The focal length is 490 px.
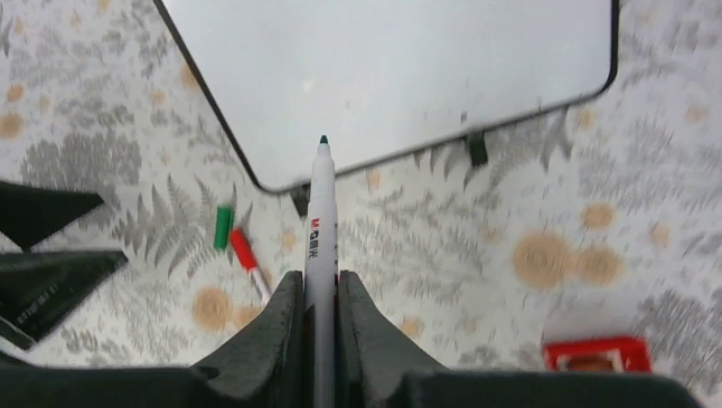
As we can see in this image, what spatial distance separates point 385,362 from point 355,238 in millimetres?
345

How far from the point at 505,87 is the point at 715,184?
0.175 m

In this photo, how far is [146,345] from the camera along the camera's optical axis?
44.3 centimetres

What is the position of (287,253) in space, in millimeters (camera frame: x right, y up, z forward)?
(-68, -45, 435)

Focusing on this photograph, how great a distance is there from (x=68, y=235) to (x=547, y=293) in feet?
1.516

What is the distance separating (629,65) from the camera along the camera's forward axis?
0.411m

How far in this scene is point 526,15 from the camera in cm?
34.9

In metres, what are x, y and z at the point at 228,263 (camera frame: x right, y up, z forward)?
(-0.124, -0.056, 0.443)

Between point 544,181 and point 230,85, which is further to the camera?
point 544,181

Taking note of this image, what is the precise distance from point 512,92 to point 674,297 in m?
0.197

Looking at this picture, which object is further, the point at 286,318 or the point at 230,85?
the point at 230,85

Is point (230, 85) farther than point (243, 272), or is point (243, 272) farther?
point (243, 272)

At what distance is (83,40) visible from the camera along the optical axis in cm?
51.9

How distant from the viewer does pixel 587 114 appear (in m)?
0.410

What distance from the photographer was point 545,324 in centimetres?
38.7

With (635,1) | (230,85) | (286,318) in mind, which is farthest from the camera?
(635,1)

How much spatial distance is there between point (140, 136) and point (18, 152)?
15.7cm

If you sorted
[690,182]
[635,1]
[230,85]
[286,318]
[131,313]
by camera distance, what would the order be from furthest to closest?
[131,313], [635,1], [690,182], [230,85], [286,318]

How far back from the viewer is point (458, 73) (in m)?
0.371

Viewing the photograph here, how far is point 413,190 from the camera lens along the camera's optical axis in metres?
0.424

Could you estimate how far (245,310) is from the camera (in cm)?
43.2

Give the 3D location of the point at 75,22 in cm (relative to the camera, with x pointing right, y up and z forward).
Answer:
(-32.1, 20.4, 52.5)

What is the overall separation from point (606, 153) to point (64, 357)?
53.2 cm
